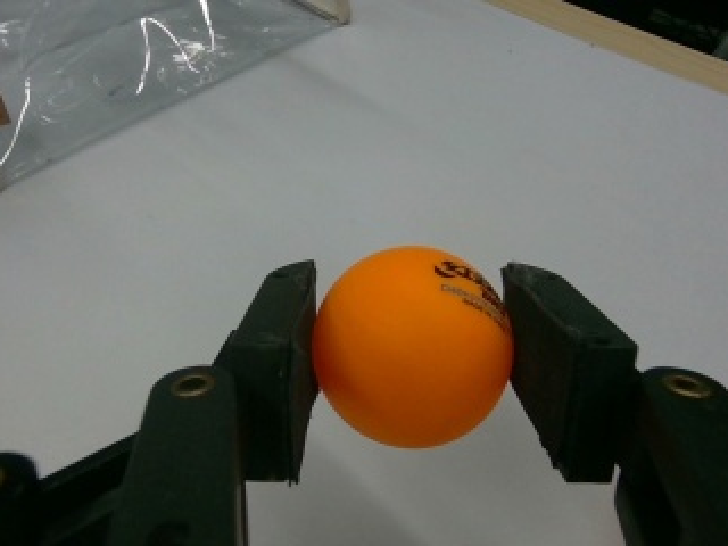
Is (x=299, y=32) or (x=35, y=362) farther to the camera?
(x=299, y=32)

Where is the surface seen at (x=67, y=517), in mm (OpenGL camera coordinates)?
(-37, -30, -61)

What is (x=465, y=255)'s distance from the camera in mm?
214

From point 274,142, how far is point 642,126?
206 millimetres

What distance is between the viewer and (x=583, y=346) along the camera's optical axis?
0.069 metres

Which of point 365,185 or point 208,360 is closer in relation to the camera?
point 208,360

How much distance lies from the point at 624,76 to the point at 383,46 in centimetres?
15.6

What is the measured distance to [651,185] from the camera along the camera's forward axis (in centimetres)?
24.6

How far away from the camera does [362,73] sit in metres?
0.303

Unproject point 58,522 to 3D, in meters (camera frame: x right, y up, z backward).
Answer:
(-0.038, -0.031, -0.061)

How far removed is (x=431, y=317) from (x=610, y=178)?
0.210m

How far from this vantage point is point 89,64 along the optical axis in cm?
30.1

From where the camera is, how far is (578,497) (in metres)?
0.154

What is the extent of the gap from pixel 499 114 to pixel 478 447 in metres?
0.193

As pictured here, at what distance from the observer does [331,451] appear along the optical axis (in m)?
0.161

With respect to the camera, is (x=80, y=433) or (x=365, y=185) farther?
(x=365, y=185)

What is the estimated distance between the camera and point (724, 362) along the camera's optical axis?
0.184 metres

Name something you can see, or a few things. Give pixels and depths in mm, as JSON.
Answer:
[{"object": "bag", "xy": [105, 69], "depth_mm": 300}, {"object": "orange ball", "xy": [412, 344], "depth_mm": 81}]
